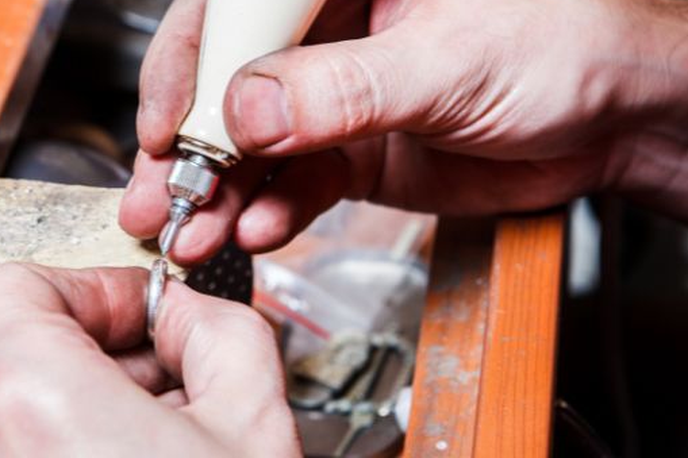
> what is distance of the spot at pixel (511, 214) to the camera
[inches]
Around 17.9 in.
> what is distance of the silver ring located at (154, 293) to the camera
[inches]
Around 14.1 in.
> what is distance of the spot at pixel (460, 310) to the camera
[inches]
Around 16.9 in.
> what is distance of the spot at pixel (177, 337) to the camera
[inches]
Around 13.7 in.
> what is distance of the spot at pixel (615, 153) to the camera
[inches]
Around 18.5 in.
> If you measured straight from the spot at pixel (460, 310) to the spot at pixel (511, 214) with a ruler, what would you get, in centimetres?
Roughly 4.2 cm.
